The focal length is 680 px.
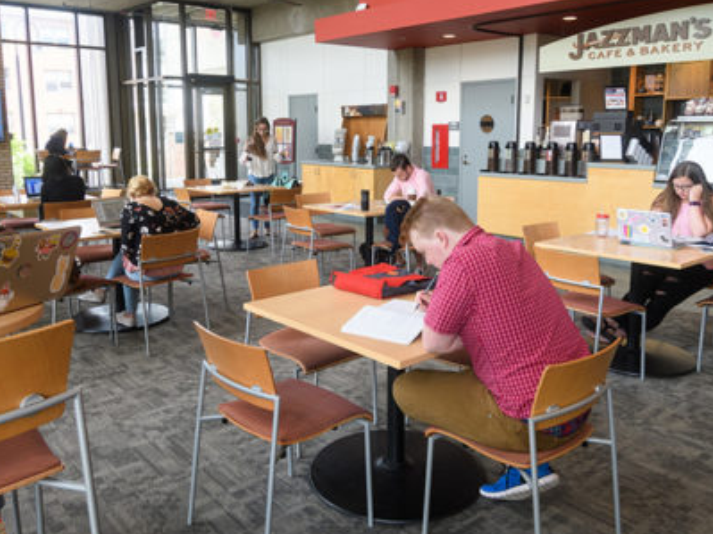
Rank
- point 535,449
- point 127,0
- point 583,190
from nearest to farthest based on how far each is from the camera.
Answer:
point 535,449
point 583,190
point 127,0

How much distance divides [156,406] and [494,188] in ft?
19.3

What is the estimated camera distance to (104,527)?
2659mm

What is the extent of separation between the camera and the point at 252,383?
2233 millimetres

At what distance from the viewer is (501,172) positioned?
28.1 ft

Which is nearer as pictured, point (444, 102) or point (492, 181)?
point (492, 181)

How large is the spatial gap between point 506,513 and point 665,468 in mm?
882

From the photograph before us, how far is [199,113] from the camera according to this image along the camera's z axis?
46.6 ft

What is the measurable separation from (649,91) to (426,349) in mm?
9376

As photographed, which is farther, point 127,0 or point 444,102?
point 127,0

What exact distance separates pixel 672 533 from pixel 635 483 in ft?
1.23

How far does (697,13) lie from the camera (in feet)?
21.7

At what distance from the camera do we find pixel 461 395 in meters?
2.39

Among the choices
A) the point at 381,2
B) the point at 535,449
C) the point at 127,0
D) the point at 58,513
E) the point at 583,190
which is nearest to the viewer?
the point at 535,449

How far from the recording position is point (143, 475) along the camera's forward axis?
3059mm

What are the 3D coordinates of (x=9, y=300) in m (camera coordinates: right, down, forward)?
(-1.11, 0.11, 2.18)

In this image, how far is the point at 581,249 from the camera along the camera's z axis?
4.22 m

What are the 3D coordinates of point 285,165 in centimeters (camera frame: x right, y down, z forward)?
(-149, -213, 1415)

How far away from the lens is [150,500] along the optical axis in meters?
2.85

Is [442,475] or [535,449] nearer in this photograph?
[535,449]

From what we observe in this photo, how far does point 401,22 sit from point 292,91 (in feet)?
18.5

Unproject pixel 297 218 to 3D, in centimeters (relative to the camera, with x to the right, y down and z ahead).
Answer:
(-55, -45, 632)

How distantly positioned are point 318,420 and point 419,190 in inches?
181
